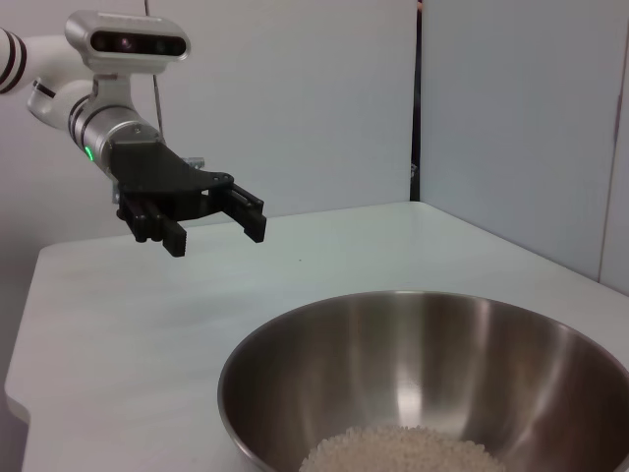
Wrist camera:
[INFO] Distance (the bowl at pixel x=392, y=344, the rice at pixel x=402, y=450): 3 inches
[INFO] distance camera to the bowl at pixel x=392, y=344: 17 inches
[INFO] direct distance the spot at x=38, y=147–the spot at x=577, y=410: 29 inches
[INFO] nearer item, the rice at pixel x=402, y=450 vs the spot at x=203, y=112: The rice at pixel x=402, y=450
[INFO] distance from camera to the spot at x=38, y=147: 32 inches
